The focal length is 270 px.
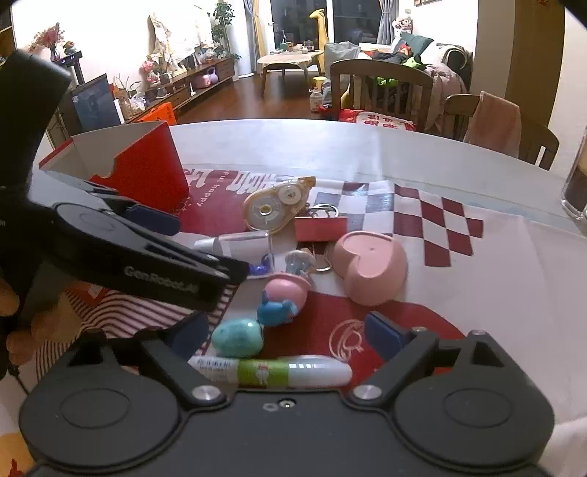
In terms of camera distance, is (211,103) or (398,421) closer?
(398,421)

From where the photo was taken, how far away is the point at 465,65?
1.18m

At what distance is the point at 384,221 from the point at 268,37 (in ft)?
16.00

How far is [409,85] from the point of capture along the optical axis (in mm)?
1249

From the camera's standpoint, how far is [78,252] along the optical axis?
0.258 ft

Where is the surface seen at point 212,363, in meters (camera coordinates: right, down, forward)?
(-0.053, 0.078, 0.175)

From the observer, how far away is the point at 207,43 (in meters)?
2.95

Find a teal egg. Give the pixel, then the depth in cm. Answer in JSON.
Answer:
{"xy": [237, 337], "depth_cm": 18.3}

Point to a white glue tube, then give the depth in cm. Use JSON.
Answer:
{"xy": [271, 371], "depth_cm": 16.6}

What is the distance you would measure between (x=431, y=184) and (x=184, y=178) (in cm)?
32.5

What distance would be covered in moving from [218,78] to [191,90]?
26.03 inches

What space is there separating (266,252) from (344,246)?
0.216 feet

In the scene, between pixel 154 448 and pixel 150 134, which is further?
pixel 150 134

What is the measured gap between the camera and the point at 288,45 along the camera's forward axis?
10.019 ft

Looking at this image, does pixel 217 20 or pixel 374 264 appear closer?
pixel 374 264

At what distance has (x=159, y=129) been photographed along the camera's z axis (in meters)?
0.26

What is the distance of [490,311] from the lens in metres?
0.19

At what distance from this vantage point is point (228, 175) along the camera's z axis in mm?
361

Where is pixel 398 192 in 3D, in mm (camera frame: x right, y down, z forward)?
(127, -67, 291)
